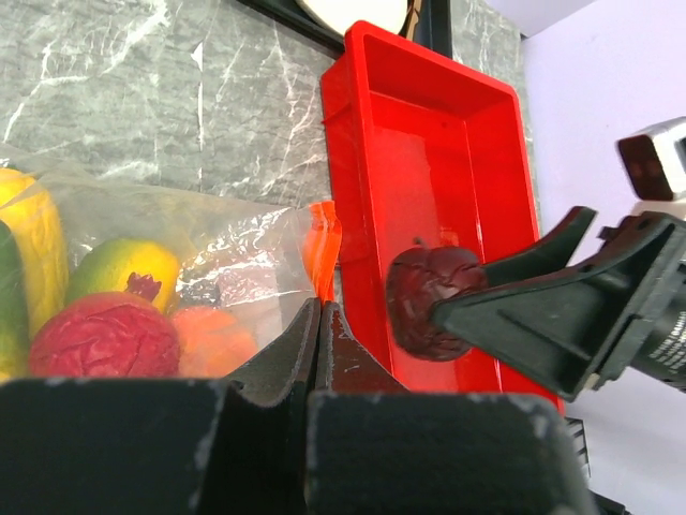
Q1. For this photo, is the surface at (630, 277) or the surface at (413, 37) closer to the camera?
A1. the surface at (630, 277)

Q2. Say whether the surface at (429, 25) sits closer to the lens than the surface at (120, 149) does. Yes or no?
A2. no

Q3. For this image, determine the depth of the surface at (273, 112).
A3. roughly 40.0 cm

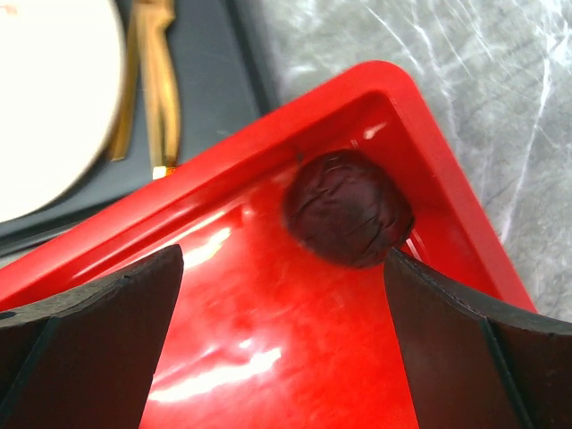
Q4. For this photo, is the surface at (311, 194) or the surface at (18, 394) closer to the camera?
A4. the surface at (18, 394)

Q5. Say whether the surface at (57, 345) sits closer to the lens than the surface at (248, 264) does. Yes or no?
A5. yes

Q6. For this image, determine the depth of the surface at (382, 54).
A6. roughly 22.6 cm

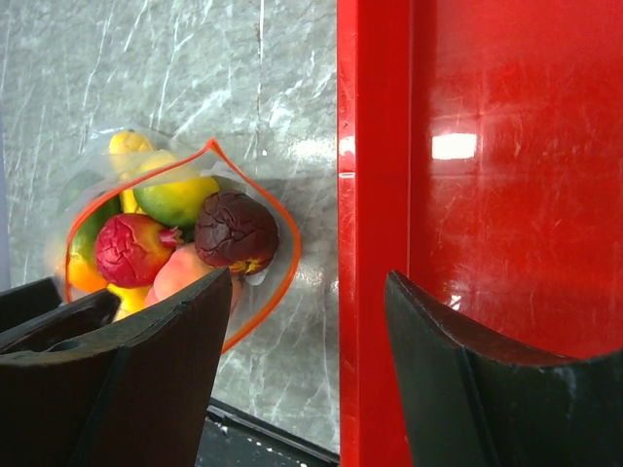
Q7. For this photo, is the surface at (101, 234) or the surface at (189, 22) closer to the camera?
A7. the surface at (101, 234)

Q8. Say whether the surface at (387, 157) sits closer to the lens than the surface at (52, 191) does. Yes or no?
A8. yes

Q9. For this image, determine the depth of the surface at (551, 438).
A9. roughly 4.7 cm

